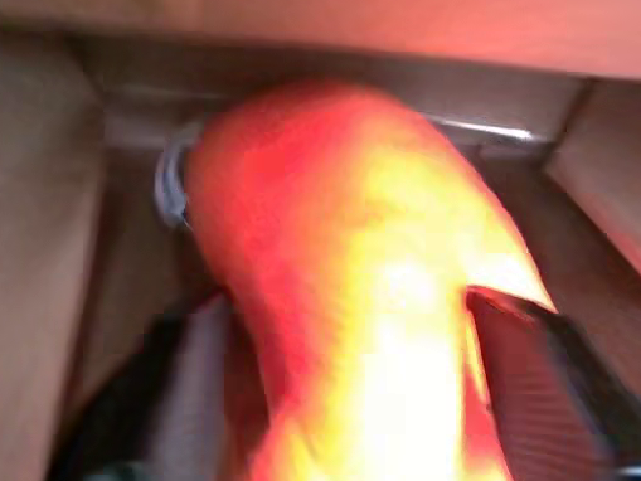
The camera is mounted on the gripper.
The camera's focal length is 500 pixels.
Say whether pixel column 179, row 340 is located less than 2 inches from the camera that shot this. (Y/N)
N.
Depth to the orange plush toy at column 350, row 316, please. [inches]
3.5 inches.
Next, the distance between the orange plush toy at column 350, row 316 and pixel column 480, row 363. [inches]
1.2 inches.
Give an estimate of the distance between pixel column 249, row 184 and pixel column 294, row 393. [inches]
1.9 inches.
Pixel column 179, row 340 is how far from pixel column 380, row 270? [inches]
1.5 inches.
